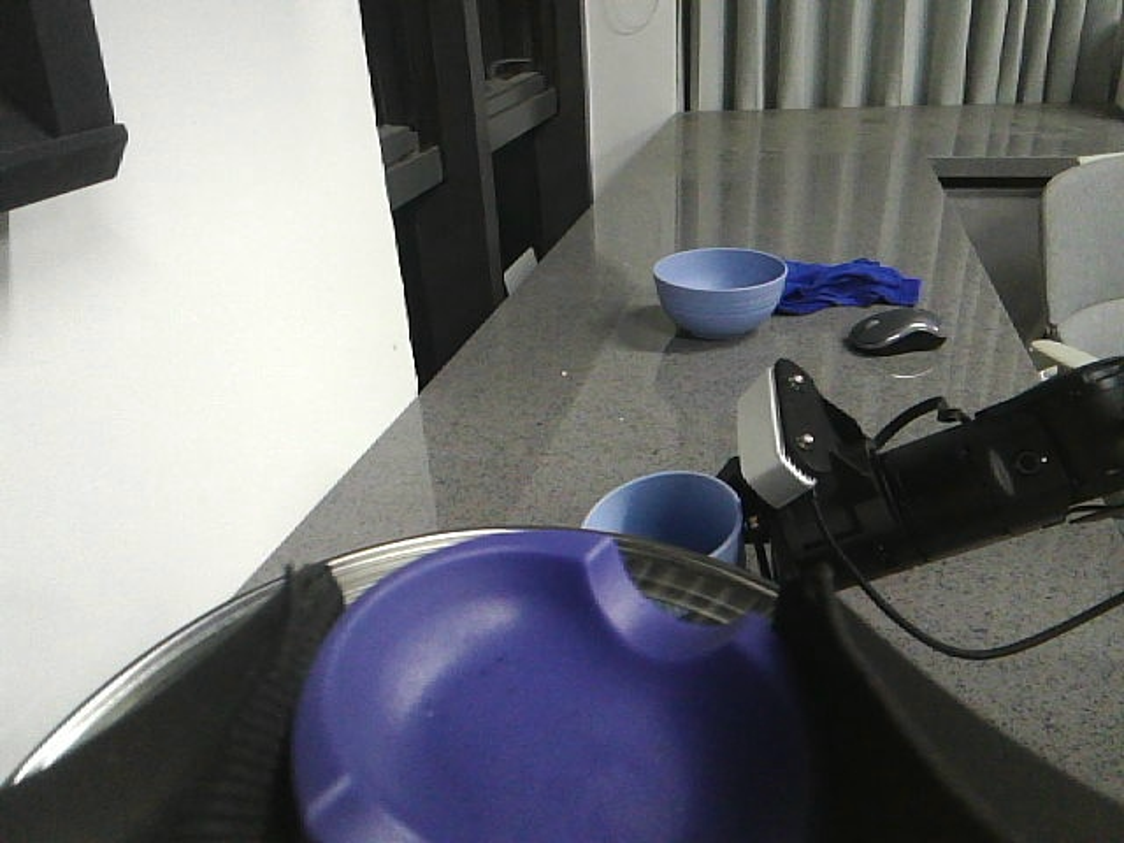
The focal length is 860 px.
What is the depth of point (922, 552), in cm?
40.8
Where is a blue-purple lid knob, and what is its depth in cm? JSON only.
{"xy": [529, 687], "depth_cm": 9.2}
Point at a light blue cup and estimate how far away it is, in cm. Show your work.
Position in the image: (659, 517)
Endpoints: (609, 492), (742, 525)
Size in pixels = √((742 - 609)² + (525 - 492)²) = 137 px
Physical size ≈ 7.3 cm
Distance = focal length · physical size / size in pixels = 860 · 7.3 / 137 = 45.8 cm
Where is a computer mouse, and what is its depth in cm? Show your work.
Position in the image: (894, 327)
Endpoints: (891, 309), (897, 354)
Size in pixels = √((897 - 891)² + (354 - 309)²) = 45 px
Physical size ≈ 4.8 cm
Distance = focal length · physical size / size in pixels = 860 · 4.8 / 45 = 91.7 cm
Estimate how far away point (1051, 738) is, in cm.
45.9
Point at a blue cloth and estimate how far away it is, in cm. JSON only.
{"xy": [852, 283], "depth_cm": 101.0}
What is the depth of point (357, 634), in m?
0.091
